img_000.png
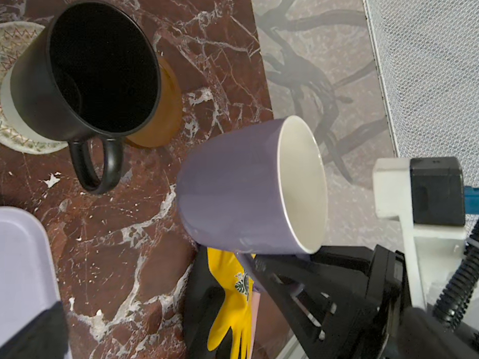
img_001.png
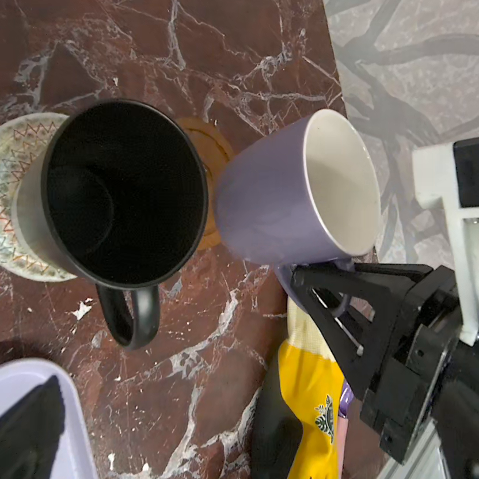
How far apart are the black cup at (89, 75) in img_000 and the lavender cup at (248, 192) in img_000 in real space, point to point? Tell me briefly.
Somewhere around 184 millimeters.

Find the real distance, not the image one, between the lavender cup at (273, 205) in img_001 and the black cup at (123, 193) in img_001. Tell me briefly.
Around 111 millimeters, point to point.

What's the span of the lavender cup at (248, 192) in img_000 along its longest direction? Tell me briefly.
That's around 115 millimeters.

